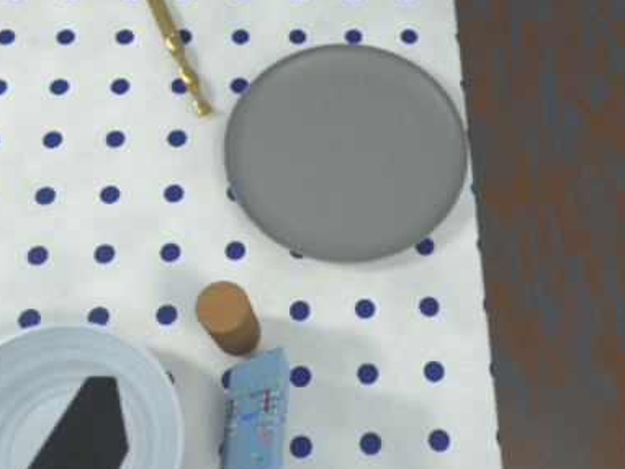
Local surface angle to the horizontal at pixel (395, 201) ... 0 deg
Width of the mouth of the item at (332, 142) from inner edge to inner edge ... 6.6 inches
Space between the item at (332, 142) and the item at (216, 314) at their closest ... 1.8 inches
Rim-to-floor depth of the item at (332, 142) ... 0.4 inches
